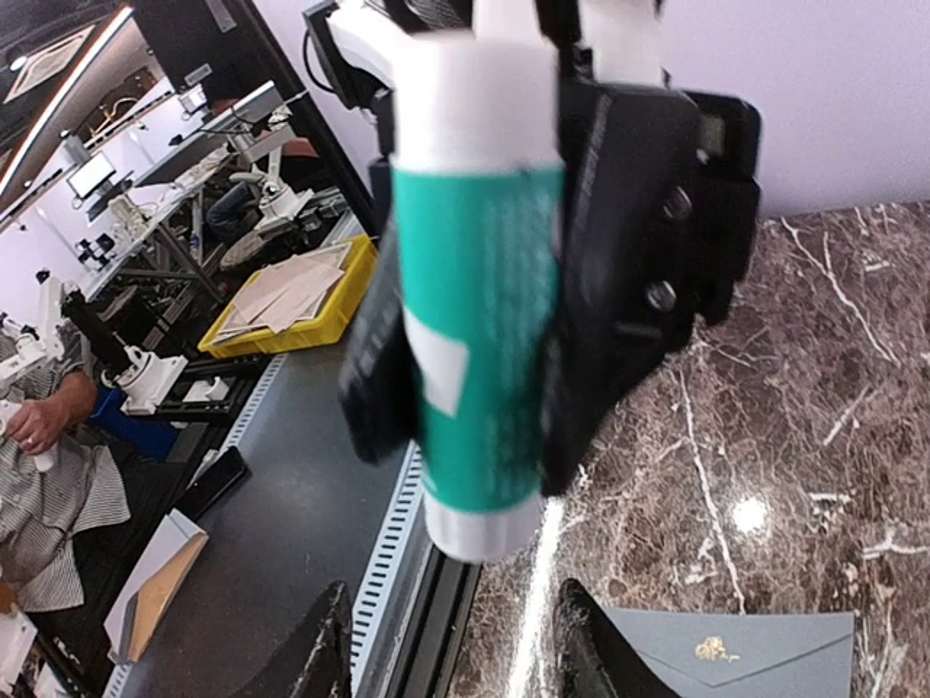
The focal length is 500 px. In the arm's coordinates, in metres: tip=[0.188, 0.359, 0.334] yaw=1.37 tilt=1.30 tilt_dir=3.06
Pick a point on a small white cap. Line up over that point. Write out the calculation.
Small white cap: pixel (470, 537)
Where the gripper would land: below the picture
Error right in the picture ≈ 0.014 m
Error up in the picture ≈ 0.001 m
Picture right, in the arm's axes = (cos(yaw), sin(yaw)) = (cos(1.37), sin(1.37)) = (0.199, 0.980)
Picture up, in the arm's axes = (-sin(yaw), cos(yaw)) = (-0.980, 0.199)
Move = error right · picture right + error up · picture up = 0.014 · (0.199, 0.980) + 0.001 · (-0.980, 0.199) = (0.002, 0.014) m
Target = tip + move = (0.188, 0.359) + (0.002, 0.014) = (0.190, 0.373) m
Distance to move = √(0.002² + 0.014²) = 0.014 m
Already lined up (within 0.02 m)? 0.014 < 0.02, so yes
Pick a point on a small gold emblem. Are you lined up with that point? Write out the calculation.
Small gold emblem: pixel (712, 650)
Where the gripper would land: below the picture
Error right in the picture ≈ 0.079 m
Error up in the picture ≈ 0.032 m
Picture right, in the arm's axes = (cos(yaw), sin(yaw)) = (cos(1.37), sin(1.37)) = (0.199, 0.980)
Picture up, in the arm's axes = (-sin(yaw), cos(yaw)) = (-0.980, 0.199)
Move = error right · picture right + error up · picture up = 0.079 · (0.199, 0.980) + 0.032 · (-0.980, 0.199) = (-0.016, 0.084) m
Target = tip + move = (0.188, 0.359) + (-0.016, 0.084) = (0.172, 0.443) m
Distance to move = √((-0.016)² + 0.084²) = 0.086 m
Lined up (within 0.02 m)? 0.086 ≥ 0.02, so no
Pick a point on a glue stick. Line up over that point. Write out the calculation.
Glue stick: pixel (475, 159)
Where the gripper would land: below the picture
Error right in the picture ≈ 0.034 m
Error up in the picture ≈ 0.014 m
Picture right, in the arm's axes = (cos(yaw), sin(yaw)) = (cos(1.37), sin(1.37)) = (0.199, 0.980)
Picture up, in the arm's axes = (-sin(yaw), cos(yaw)) = (-0.980, 0.199)
Move = error right · picture right + error up · picture up = 0.034 · (0.199, 0.980) + 0.014 · (-0.980, 0.199) = (-0.007, 0.036) m
Target = tip + move = (0.188, 0.359) + (-0.007, 0.036) = (0.181, 0.395) m
Distance to move = √((-0.007)² + 0.036²) = 0.037 m
Already lined up (within 0.02 m)? 0.037 ≥ 0.02, so no
